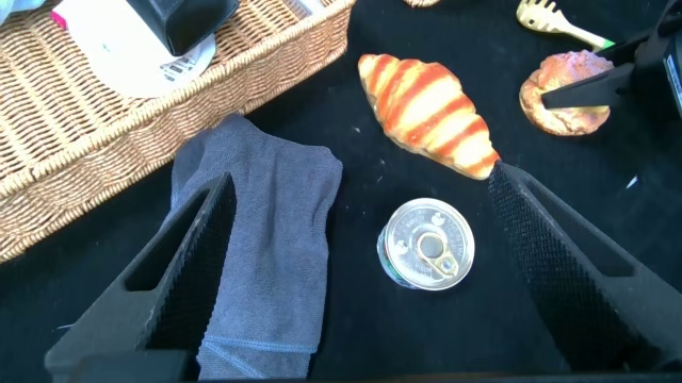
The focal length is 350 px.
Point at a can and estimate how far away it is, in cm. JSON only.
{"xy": [424, 244], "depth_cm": 24.7}
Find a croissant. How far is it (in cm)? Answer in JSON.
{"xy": [432, 122], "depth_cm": 28.2}
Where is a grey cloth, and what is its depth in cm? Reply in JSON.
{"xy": [261, 336], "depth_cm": 23.4}
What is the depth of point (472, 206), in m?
0.298
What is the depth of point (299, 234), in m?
0.259
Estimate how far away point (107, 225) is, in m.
0.258
